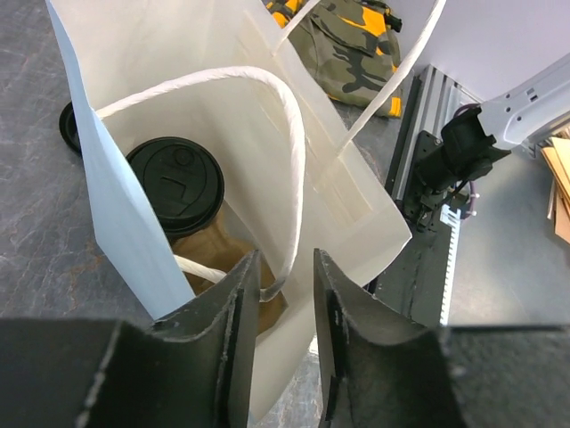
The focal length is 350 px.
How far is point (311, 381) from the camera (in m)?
0.403
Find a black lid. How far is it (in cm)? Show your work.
Location: (179, 174)
Edge pixels: (160, 137), (205, 226)
Size in pixels = sqrt((205 - 160)**2 + (226 - 137)**2) = 100 px
True size ~ 8.4 cm
Distance from the camera = focal length * true size / size in pixels = 350 * 8.4 / 100 = 29.4 cm
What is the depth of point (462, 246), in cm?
58.1
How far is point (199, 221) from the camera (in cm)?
29.0
